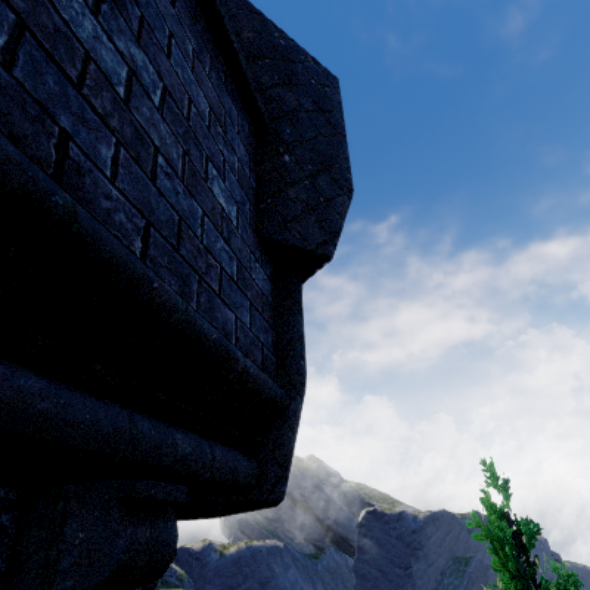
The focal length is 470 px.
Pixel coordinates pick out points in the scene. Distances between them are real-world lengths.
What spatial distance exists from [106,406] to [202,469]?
1.96ft

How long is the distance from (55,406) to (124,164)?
2.32 ft

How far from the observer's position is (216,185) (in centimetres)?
215

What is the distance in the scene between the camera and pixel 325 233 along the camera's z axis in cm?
294

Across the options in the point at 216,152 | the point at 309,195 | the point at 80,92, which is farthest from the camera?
the point at 309,195

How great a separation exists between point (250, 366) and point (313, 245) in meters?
1.05

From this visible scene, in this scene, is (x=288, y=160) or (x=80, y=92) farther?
(x=288, y=160)

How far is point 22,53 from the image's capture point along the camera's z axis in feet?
3.55

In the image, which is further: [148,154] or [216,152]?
[216,152]

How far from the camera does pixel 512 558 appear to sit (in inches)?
198

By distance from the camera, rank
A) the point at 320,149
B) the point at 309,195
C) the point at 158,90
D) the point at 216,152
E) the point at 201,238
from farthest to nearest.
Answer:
the point at 320,149 → the point at 309,195 → the point at 216,152 → the point at 201,238 → the point at 158,90

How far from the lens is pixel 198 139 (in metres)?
2.03

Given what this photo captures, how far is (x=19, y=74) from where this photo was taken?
1.06 m

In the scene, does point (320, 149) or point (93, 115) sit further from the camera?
point (320, 149)

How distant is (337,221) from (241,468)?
164 cm

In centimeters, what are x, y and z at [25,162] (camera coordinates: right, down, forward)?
(-51, -25, 95)

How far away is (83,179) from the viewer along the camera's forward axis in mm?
1221

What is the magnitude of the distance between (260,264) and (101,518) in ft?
5.03

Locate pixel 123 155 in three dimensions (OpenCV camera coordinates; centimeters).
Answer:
(-49, -41, 142)

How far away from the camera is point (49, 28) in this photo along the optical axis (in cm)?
118

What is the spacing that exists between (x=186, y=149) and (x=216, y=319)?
2.22 feet

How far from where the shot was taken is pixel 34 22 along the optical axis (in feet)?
3.72

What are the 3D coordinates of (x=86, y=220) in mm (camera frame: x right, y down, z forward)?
(-465, -169, 1106)
